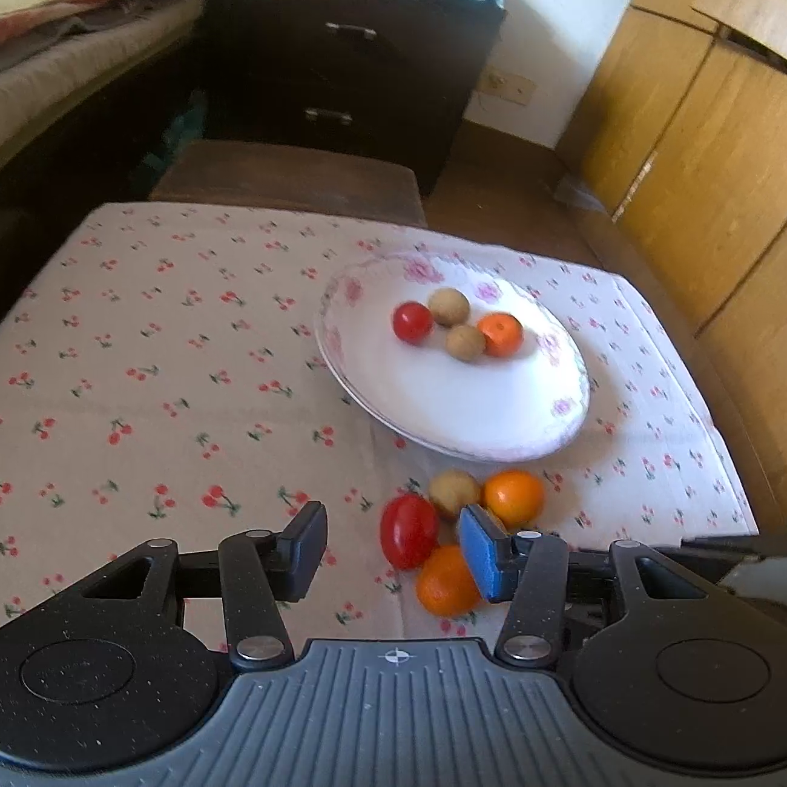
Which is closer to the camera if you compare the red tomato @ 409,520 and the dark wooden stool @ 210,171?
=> Should be the red tomato.
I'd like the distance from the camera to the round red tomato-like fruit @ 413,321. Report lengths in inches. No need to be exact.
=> The camera is 12 in from the round red tomato-like fruit @ 413,321.
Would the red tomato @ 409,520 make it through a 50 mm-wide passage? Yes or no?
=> Yes
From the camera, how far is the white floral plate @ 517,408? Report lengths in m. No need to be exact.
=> Roughly 0.30 m.
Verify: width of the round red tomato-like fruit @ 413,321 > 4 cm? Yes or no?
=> No
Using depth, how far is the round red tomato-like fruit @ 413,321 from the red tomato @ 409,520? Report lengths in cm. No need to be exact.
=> Close to 14 cm.
